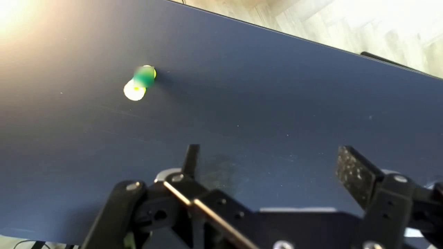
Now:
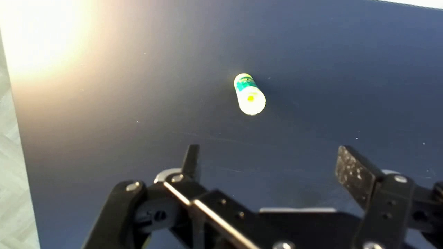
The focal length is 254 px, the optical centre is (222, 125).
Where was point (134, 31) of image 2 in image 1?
[56, 19]
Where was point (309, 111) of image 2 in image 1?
[201, 101]
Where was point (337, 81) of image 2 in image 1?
[222, 81]
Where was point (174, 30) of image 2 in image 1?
[91, 24]
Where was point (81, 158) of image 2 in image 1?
[11, 116]
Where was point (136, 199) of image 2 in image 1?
on the gripper
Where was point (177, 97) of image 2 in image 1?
[94, 76]
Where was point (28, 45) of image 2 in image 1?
out of view
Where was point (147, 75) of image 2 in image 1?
[68, 56]
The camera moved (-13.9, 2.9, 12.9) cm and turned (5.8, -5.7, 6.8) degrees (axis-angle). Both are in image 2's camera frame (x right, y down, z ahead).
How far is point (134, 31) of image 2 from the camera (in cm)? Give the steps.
Same point in image 1: (56, 19)
Lens distortion: small
With the camera's turn undone = (56, 19) rotated by (-5.8, 5.7, -6.8) degrees = (86, 70)
Shift in x = 86 - 134 = -48 px
Pixels from centre = 86 - 222 = -136 px
Depth = (focal length × move right - pixels from centre × move ahead) / shift = (254 × (-13.9) - (-136) × 12.9) / (-48) = (-3530.6 - (-1754.4)) / (-48) = -1776.2 / (-48) = 37.0 cm
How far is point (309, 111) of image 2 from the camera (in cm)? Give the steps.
Same point in image 1: (201, 101)
Lens distortion: small
With the camera's turn undone = (201, 101) rotated by (-5.8, 5.7, -6.8) degrees = (225, 128)
Shift in x = 225 - 309 = -84 px
Pixels from centre = 225 - 222 = 3 px
Depth = (focal length × move right - pixels from centre × move ahead) / shift = (254 × (-13.9) - 3 × 12.9) / (-84) = (-3530.6 - 38.7) / (-84) = -3569.3 / (-84) = 42.5 cm
